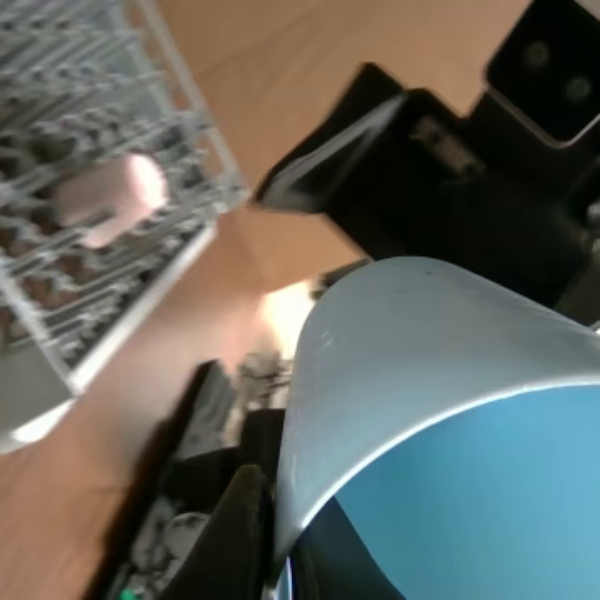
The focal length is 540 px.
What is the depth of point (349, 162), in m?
0.22
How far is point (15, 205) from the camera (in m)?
0.48
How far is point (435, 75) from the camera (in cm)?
82.4
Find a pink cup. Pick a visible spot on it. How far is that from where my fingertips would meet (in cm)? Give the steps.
Where the fingertips would meet: at (272, 492), depth ≈ 9.5 cm
Pink cup: at (107, 185), depth ≈ 49.4 cm
Ahead = object depth − fingertip depth = 49.4 − 9.5 = 39.9 cm
Right of the fingertips ≈ -15.4 cm
Down from the fingertips ≈ -13.9 cm
Distance = √(ahead² + right² + down²) = √(39.9² + (-15.4)² + (-13.9)²) = 45.0 cm
